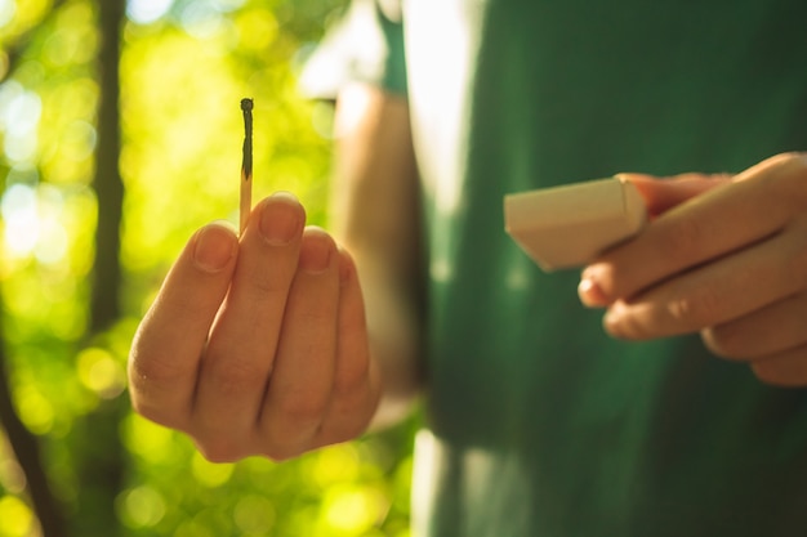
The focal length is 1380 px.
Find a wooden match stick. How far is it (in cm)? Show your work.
Pixel: (246, 164)
Opposite edges: (243, 233), (248, 99)
Apparent span = √((248 - 243)² + (233 - 99)²) = 134 px
Actual span ≈ 3.9 cm
Distance = focal length · actual span / apparent span = 1380 · 3.9 / 134 = 40.2 cm
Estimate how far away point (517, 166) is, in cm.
59.0
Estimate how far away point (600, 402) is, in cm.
55.7
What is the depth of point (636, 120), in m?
0.566
